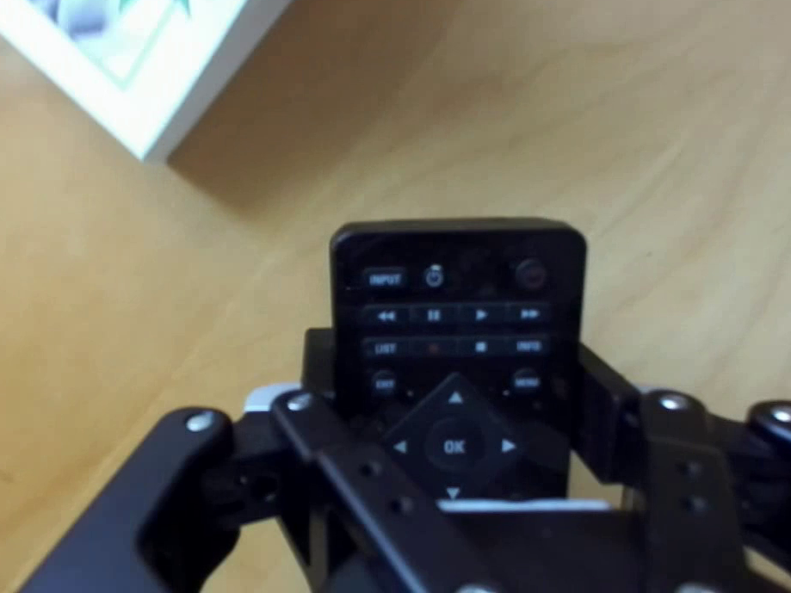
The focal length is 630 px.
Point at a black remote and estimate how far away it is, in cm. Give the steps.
Position in the image: (454, 290)
Opposite edges: (335, 359), (576, 359)
Span in pixels = 576 − 335 = 241 px
Actual span ≈ 5.5 cm
Distance from the camera = focal length × actual span / span in pixels = 630 × 5.5 / 241 = 14.4 cm
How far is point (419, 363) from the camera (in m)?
0.144
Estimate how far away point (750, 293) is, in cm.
19.1
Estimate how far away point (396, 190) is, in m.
0.197
